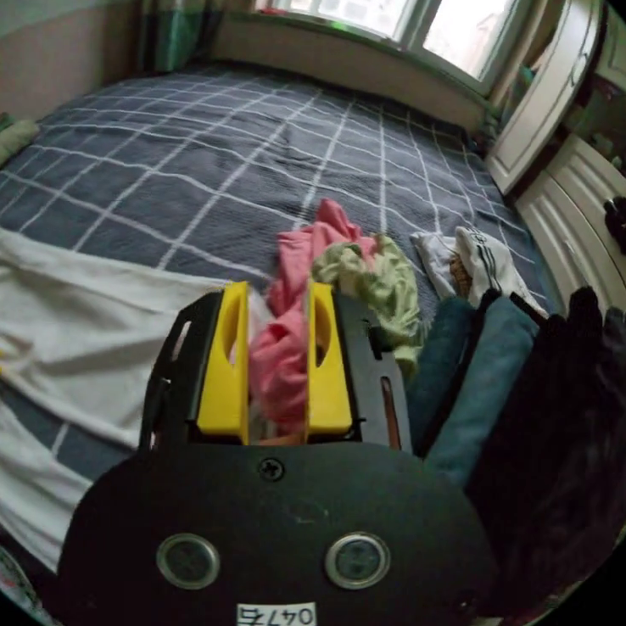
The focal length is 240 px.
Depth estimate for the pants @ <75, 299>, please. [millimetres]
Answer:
227mm from the camera.
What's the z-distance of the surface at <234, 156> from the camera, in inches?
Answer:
About 18.6in from the camera.
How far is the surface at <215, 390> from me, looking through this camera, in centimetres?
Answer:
Close to 6.7cm.
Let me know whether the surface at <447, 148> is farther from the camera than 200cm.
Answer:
Nope
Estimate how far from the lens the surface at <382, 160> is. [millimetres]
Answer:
It's roughly 662mm from the lens.
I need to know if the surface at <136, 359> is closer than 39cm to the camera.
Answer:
Yep
